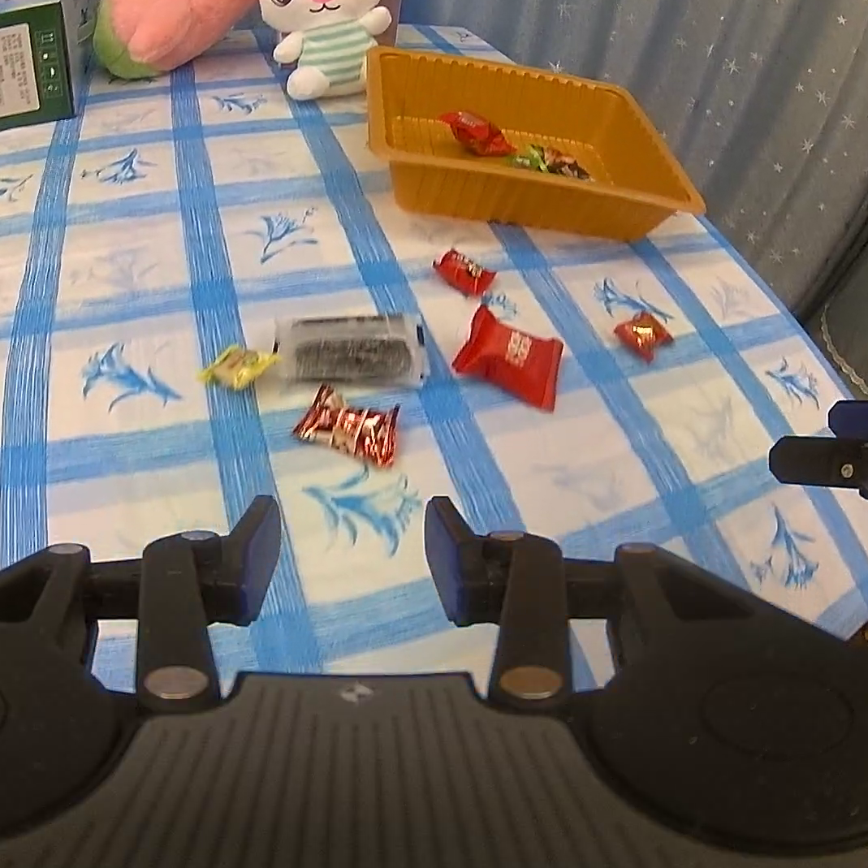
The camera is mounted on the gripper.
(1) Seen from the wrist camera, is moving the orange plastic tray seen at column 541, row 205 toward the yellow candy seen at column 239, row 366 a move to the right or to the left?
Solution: left
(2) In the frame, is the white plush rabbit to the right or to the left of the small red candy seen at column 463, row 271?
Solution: left
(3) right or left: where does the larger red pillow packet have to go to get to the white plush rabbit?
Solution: left
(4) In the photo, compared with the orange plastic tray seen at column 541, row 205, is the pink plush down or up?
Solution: up
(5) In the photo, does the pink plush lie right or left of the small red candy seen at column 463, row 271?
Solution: left
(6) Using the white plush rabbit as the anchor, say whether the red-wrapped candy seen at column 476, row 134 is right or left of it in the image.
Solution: right
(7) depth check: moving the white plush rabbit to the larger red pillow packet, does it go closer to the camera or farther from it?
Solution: closer
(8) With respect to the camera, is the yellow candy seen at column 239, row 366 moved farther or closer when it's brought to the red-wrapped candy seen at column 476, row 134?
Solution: farther
